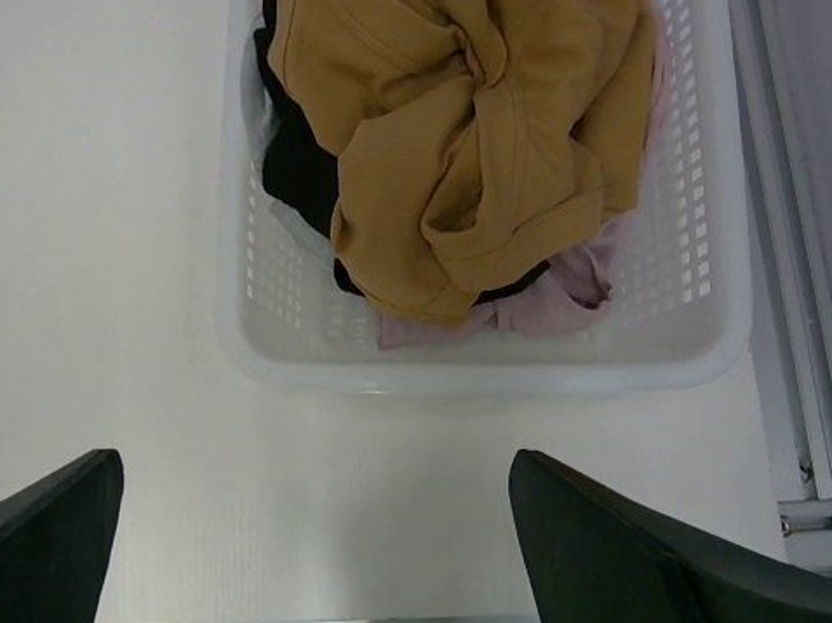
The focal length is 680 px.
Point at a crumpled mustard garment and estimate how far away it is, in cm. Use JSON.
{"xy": [455, 107], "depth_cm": 32.2}
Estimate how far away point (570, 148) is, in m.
0.333
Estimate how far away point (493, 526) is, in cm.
42.3
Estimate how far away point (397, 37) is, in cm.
31.4
